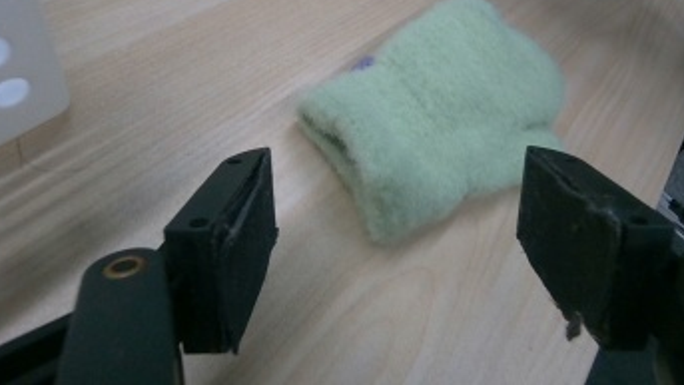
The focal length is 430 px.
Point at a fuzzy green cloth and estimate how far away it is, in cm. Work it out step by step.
Pixel: (421, 124)
Endpoints: (391, 38), (489, 191)
Span in pixels = √((489 - 391)² + (191 - 38)²) = 182 px
True span ≈ 6.7 cm
Depth = focal length · true span / span in pixels = 430 · 6.7 / 182 = 15.8 cm
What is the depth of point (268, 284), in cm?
12.6
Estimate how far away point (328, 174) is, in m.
0.15
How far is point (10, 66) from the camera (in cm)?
10.1
